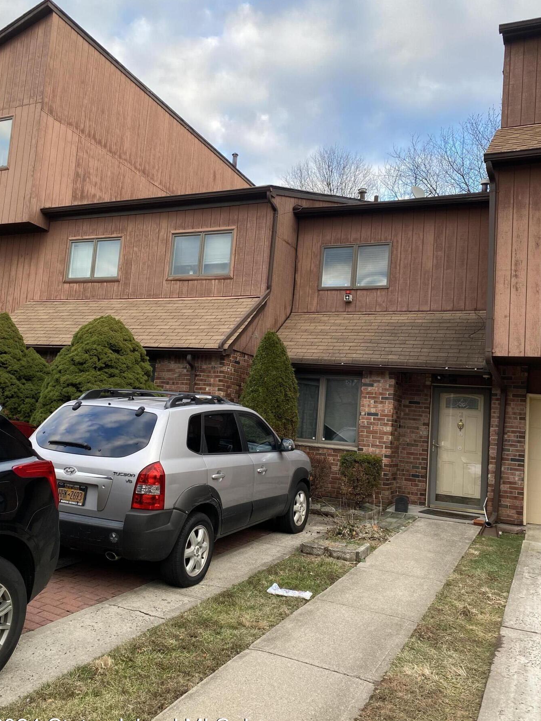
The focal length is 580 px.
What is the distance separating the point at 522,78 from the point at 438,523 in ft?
26.3

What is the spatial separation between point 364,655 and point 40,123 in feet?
45.8

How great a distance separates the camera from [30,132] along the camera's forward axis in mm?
14052

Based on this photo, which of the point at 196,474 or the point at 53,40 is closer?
the point at 196,474

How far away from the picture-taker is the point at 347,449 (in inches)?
417

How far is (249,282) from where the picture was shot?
11.6m

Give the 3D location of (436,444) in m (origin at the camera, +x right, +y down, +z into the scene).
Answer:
(3.00, 1.52, 10.51)

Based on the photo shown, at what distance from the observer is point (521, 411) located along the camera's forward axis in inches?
376

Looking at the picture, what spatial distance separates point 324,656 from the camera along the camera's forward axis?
13.2 feet

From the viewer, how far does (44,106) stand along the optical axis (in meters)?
14.0

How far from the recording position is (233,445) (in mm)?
6317

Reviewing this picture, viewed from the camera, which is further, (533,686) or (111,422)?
(111,422)

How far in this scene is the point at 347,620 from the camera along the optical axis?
15.7 ft

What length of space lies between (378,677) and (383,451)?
6506mm

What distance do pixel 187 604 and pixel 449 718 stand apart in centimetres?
235

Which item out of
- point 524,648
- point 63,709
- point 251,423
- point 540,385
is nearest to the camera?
point 63,709

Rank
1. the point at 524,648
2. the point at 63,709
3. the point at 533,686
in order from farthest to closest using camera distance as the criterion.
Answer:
the point at 524,648, the point at 533,686, the point at 63,709

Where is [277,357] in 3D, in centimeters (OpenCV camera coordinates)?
(12, -5, 991)

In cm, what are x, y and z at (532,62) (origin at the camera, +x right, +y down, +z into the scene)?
(472, -538, 1050)

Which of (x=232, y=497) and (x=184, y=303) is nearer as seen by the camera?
(x=232, y=497)

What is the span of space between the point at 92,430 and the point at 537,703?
402 cm

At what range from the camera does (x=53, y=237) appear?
13997 mm

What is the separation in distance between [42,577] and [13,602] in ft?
0.95
